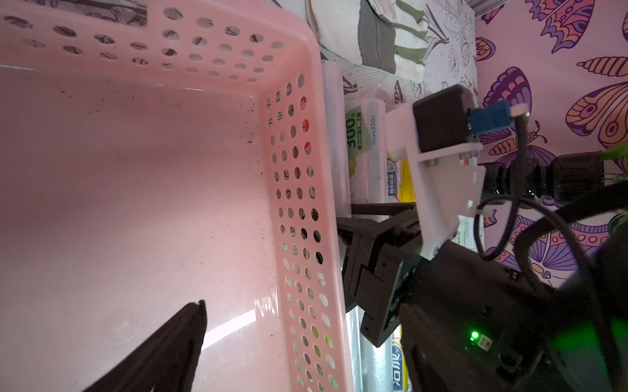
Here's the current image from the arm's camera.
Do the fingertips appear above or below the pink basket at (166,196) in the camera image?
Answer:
below
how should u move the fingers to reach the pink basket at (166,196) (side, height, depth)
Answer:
left by 9.9 centimetres, up by 1.3 centimetres, forward by 7.9 centimetres
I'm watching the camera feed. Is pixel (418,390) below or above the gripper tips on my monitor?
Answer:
below
